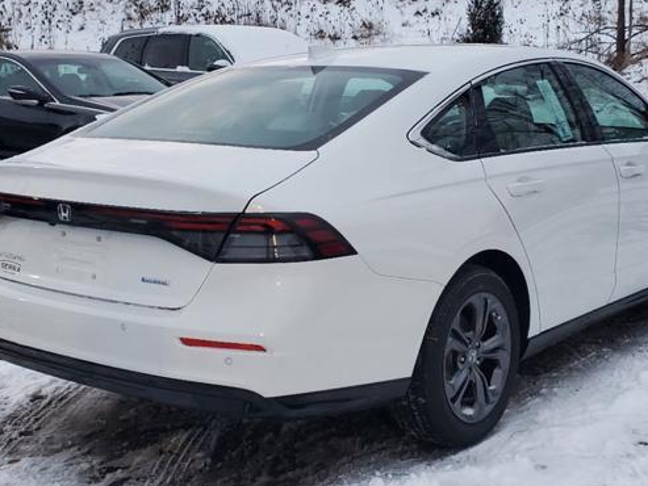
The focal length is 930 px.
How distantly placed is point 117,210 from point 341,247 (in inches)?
29.3

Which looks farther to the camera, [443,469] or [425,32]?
[425,32]

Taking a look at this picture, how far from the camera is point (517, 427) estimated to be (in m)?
3.80

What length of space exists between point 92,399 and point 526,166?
7.20ft

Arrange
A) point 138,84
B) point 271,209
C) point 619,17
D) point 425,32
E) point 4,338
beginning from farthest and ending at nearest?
point 425,32
point 619,17
point 138,84
point 4,338
point 271,209

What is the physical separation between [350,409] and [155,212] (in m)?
0.92

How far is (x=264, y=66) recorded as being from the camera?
169 inches

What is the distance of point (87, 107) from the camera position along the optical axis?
961cm

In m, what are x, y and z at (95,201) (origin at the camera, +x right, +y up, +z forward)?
(-0.76, 0.14, 3.14)

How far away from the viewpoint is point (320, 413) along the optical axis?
3.08m

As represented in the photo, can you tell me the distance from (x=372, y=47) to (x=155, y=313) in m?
1.86

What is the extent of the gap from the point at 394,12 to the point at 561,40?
34.5ft

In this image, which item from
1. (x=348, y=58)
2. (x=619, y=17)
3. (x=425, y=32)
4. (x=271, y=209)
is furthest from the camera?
(x=425, y=32)

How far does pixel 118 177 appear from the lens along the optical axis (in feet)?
10.3

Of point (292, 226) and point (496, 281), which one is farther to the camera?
point (496, 281)

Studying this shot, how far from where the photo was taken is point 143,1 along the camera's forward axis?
37217 mm

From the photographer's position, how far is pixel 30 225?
340 centimetres

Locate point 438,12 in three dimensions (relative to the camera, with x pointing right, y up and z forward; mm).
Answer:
(4314, 8701, 35106)

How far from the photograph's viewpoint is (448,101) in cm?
369

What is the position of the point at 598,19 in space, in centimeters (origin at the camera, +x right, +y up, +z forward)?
(675, 551, 2276)

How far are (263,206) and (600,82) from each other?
2526 millimetres

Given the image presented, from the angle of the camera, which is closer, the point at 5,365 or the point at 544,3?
the point at 5,365

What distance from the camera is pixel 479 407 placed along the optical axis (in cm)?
364
